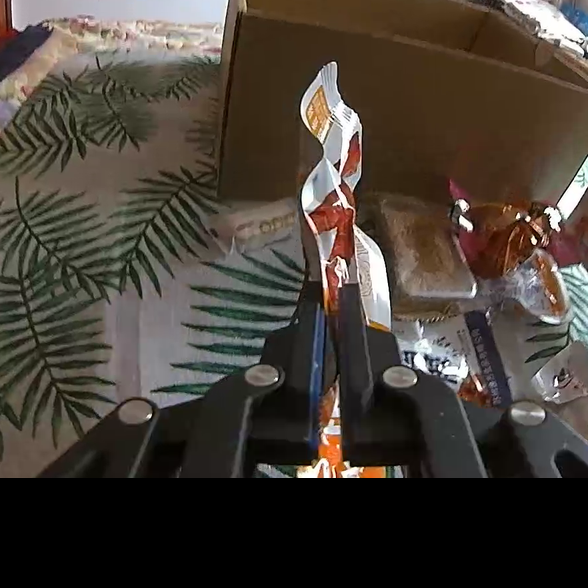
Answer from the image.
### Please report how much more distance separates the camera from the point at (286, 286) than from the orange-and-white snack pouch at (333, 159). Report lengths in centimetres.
9.1 cm

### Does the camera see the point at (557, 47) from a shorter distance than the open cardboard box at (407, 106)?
No

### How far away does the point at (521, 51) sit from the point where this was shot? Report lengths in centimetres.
35.2 cm

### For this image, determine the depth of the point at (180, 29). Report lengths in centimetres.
112.9 cm

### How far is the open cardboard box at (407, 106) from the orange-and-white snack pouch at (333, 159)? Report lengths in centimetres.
11.6 cm

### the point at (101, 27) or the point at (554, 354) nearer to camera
The point at (554, 354)

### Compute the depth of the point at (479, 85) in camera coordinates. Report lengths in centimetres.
21.7 cm

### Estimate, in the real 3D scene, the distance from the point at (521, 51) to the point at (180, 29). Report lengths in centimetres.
108.6 cm

